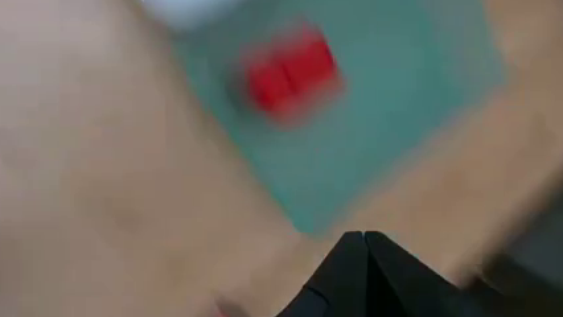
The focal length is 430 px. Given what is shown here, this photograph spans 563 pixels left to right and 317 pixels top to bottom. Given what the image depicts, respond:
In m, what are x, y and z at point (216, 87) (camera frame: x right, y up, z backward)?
(-0.054, 0.060, -0.372)

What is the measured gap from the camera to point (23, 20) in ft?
1.043

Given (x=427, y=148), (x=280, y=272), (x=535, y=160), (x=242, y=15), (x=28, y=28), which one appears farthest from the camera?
(x=535, y=160)

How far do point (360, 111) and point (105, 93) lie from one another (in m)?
0.229

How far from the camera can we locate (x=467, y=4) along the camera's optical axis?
45.5 cm

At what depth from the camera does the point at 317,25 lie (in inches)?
15.60

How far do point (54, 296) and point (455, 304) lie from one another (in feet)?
1.199

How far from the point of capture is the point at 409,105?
1.463 ft

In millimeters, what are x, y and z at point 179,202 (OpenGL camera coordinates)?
(-87, -38, -375)

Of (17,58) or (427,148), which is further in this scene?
(427,148)

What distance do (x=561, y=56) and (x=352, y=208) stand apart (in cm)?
34.5

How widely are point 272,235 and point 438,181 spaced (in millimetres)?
203

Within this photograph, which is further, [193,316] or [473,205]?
[473,205]

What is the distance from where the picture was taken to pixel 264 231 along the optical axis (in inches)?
16.03

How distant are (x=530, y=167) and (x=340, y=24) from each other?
32.4cm

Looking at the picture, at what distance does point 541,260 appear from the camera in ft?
1.716

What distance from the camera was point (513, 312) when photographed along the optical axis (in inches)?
18.31

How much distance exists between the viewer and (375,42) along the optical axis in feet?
1.380

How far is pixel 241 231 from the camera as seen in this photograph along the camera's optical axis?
0.398 m

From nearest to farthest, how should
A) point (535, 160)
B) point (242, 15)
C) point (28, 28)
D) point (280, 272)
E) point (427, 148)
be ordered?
point (28, 28)
point (242, 15)
point (280, 272)
point (427, 148)
point (535, 160)

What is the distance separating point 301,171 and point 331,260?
0.329m

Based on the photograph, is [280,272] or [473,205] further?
[473,205]

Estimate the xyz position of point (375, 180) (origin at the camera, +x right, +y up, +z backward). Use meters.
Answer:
(0.100, -0.023, -0.444)
